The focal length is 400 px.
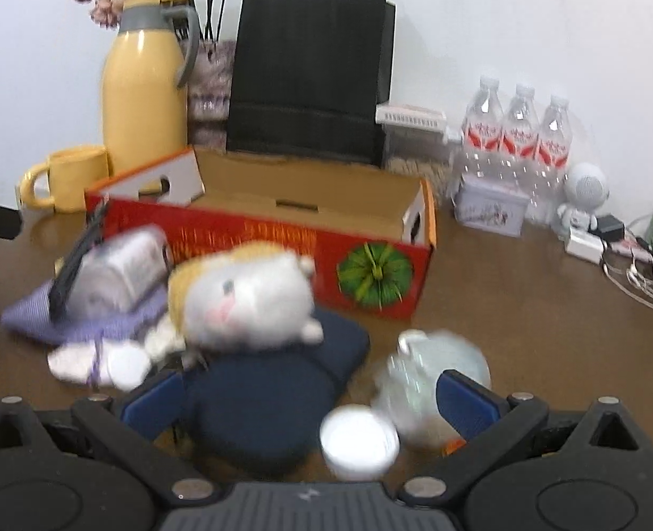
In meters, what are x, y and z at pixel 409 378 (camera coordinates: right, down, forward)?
(0.041, 0.056, 0.190)

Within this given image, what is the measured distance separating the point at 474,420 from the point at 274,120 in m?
0.600

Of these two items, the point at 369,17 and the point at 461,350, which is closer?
the point at 461,350

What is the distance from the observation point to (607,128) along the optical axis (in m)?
0.541

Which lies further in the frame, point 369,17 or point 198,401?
point 369,17

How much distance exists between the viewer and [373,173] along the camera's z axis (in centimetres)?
50.0

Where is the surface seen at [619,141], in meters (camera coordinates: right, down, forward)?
(0.523, -0.223, 0.540)

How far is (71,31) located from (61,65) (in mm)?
105

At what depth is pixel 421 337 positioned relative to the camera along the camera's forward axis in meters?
0.216

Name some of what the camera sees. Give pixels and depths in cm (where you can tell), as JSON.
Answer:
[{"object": "blurred clear bottle", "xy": [434, 373]}, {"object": "white cap", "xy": [359, 442], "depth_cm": 18.8}, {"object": "dark blue pouch", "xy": [258, 399], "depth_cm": 19.4}]

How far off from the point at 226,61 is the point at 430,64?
0.349m

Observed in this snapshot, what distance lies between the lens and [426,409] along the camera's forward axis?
181mm

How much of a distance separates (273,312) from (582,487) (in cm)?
17.2

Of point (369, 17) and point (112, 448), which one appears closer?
point (112, 448)

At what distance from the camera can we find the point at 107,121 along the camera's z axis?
50.9cm

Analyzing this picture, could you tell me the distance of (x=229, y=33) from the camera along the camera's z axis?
0.677 metres

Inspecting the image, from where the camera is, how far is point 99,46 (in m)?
0.775

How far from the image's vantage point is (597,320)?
1.162ft
